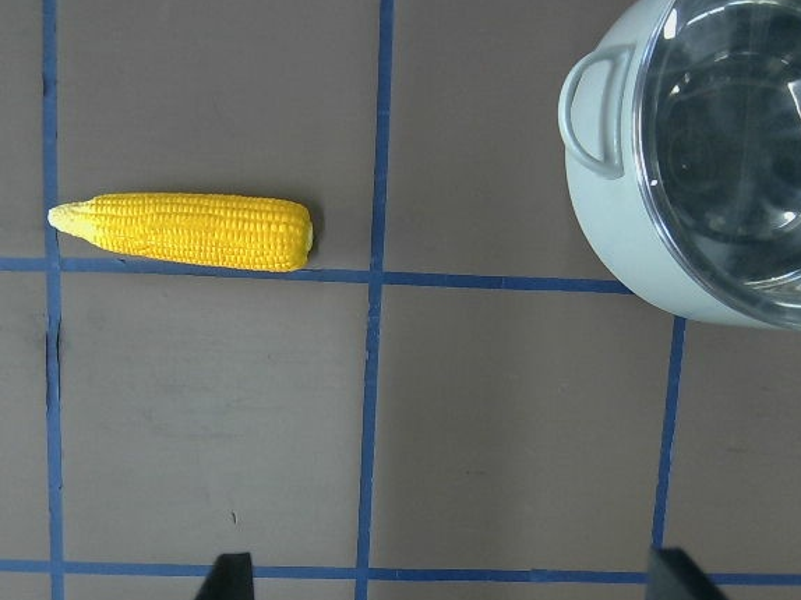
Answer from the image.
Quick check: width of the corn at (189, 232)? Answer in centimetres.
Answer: 4.8 centimetres
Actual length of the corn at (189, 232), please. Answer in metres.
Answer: 0.187 metres
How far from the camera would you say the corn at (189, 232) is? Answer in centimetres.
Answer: 43.8 centimetres
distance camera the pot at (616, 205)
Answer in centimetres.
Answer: 39.2 centimetres
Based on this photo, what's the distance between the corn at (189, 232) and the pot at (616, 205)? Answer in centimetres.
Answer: 27.8 centimetres
